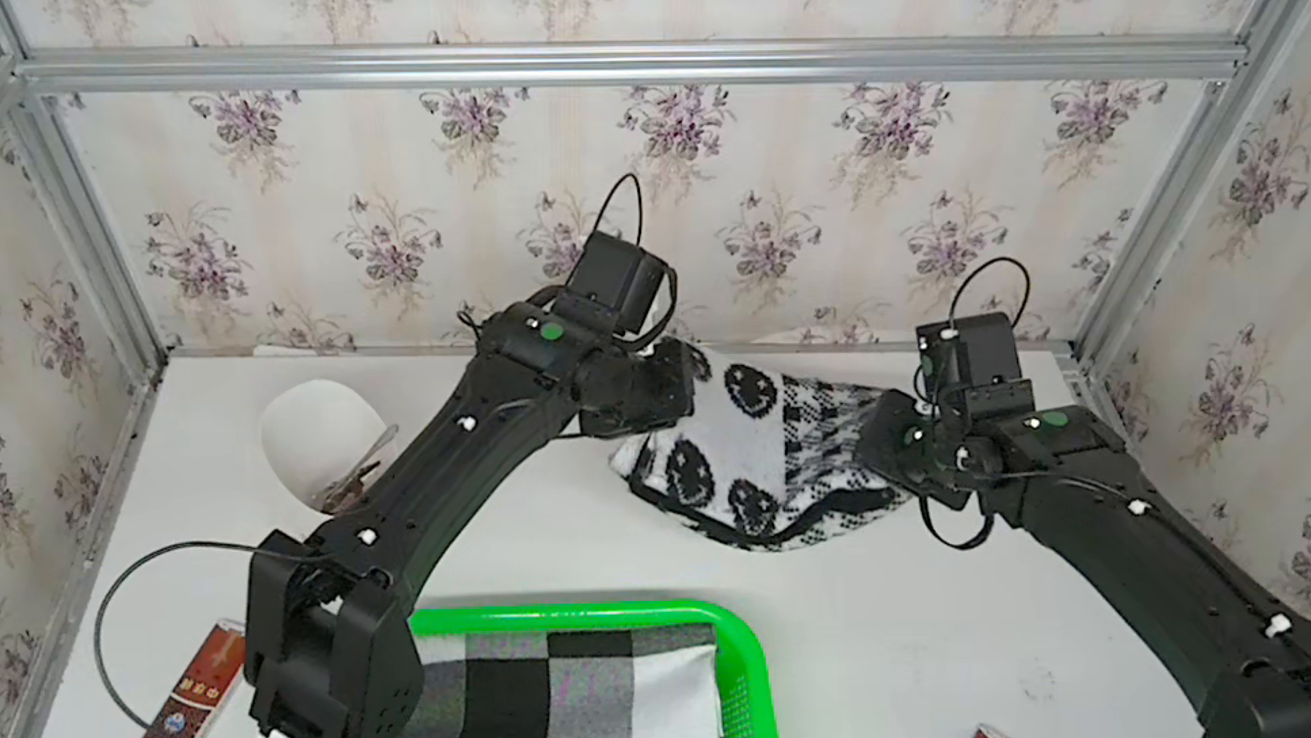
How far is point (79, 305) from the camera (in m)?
1.121
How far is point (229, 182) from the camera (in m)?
1.090
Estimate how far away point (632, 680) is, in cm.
88.9
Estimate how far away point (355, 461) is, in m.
0.988
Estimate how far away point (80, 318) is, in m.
1.133
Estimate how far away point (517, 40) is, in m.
0.974
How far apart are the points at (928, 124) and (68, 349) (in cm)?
97.3
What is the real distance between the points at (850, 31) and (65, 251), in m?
0.868
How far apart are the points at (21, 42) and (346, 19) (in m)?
0.308
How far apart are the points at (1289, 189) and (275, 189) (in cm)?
102.9
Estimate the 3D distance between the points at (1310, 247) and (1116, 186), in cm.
21.8
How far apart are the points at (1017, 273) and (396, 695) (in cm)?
95.0
